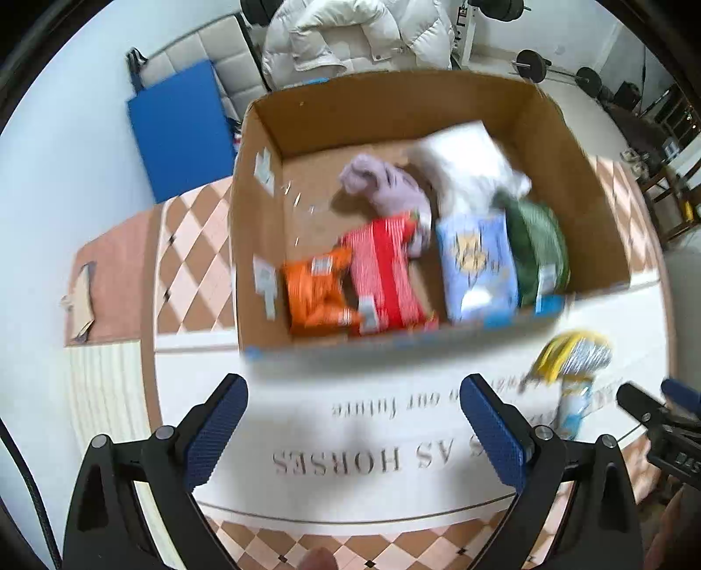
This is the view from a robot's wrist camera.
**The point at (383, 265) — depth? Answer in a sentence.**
The z-distance from the camera to the point at (383, 265) is 25.6 centimetres.

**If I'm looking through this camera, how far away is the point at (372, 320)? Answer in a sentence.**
Looking through the camera, the point at (372, 320) is about 25.2 centimetres away.

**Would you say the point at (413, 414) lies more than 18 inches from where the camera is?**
No

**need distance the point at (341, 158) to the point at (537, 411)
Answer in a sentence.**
The vector from the point at (341, 158) to the point at (537, 411) has a length of 40.7 centimetres.

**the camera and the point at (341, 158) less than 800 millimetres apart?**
Yes

